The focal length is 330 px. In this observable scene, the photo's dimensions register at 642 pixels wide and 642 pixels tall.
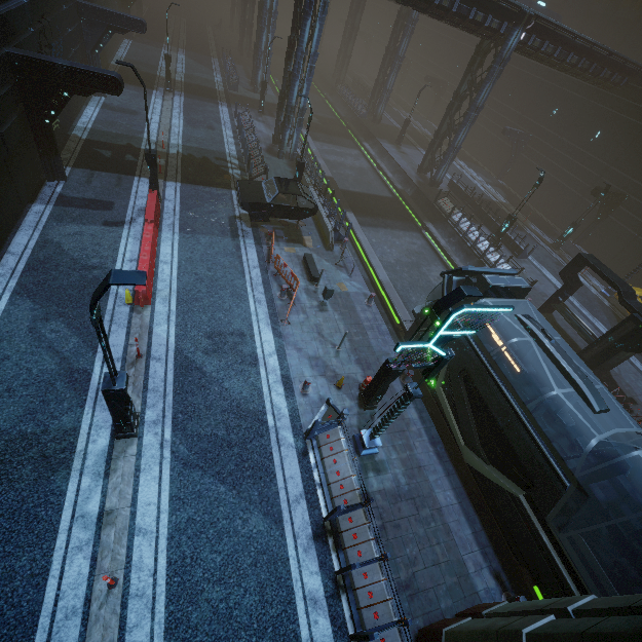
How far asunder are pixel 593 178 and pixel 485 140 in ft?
48.8

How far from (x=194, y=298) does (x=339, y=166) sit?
21981 millimetres

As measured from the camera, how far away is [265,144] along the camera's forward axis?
83.7 feet

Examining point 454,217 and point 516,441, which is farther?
point 454,217

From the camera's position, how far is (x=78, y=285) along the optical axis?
39.3ft

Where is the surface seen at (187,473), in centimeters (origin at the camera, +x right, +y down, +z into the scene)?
(-361, 410, 890)

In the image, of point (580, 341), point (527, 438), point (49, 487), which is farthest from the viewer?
point (580, 341)

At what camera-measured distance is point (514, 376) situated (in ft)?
36.2

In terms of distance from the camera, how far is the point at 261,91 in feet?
94.3

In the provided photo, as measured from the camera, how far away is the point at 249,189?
1636 cm

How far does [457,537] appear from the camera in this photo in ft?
31.8

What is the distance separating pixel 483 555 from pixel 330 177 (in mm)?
24481

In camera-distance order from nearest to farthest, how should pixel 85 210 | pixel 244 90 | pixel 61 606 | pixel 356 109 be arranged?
pixel 61 606
pixel 85 210
pixel 244 90
pixel 356 109

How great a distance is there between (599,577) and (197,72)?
1741 inches

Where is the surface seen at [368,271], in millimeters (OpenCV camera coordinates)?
(2776, -2906, 19310)

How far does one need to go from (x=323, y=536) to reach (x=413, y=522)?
111 inches

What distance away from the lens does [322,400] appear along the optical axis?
38.0 feet

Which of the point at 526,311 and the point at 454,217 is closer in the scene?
the point at 526,311

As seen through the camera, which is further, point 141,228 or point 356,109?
point 356,109

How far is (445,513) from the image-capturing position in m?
10.1

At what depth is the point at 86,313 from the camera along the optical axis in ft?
37.1

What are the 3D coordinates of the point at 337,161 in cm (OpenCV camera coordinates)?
(151, -1467, 3023)

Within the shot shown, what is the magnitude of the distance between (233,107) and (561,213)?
32151 millimetres
